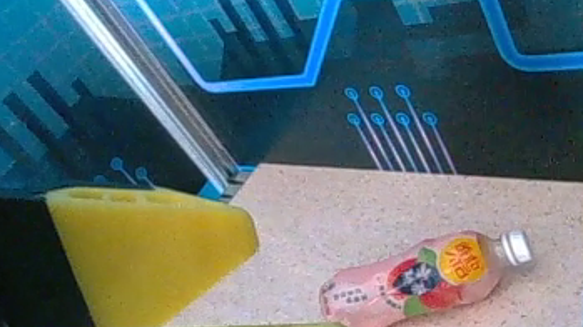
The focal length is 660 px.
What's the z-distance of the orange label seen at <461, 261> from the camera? Around 58.9 centimeters.
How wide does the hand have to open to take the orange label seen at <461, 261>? Around 3.9 centimeters.
